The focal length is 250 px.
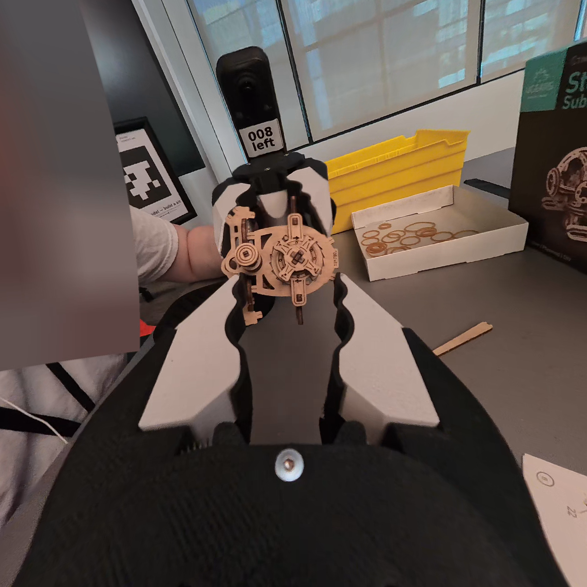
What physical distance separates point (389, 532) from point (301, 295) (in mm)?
109

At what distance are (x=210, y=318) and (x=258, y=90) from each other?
0.717 feet

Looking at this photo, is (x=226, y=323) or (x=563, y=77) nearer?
(x=226, y=323)

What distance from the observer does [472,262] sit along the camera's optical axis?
0.287 metres

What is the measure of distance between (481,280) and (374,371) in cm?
25.5

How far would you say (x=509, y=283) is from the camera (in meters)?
0.244

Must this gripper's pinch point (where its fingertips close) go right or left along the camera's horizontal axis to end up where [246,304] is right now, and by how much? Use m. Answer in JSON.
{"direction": "left", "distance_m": 0.024}

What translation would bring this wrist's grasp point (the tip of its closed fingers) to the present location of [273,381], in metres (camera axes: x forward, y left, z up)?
(0.083, 0.017, -0.097)

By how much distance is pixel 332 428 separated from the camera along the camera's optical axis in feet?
0.598

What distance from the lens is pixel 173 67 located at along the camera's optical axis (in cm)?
207.8

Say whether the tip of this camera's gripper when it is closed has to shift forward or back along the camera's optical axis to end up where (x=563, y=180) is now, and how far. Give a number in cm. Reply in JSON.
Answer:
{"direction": "forward", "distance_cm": 6.5}

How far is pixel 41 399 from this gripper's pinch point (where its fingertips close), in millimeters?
299

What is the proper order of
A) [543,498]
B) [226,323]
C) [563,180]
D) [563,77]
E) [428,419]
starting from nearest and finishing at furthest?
[428,419], [226,323], [543,498], [563,77], [563,180]

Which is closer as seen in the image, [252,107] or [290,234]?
[290,234]

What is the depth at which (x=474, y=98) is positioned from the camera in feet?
7.134

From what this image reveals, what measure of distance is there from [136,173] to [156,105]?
0.628m

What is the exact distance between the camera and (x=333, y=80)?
2237 mm

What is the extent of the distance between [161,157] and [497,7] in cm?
296.7

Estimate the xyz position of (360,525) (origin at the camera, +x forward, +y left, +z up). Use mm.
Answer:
(42, -12, -40)

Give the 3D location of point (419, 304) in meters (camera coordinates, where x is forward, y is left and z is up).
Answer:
(0.258, -0.133, -0.011)

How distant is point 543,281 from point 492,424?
0.258 m

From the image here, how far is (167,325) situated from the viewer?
35.0cm

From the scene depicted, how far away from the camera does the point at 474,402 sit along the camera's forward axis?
0.066 m

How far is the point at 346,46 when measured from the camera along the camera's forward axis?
83.09 inches

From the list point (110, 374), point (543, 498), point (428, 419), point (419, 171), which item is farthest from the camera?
point (419, 171)

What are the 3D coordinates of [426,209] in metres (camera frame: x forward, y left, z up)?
(0.428, -0.230, 0.146)
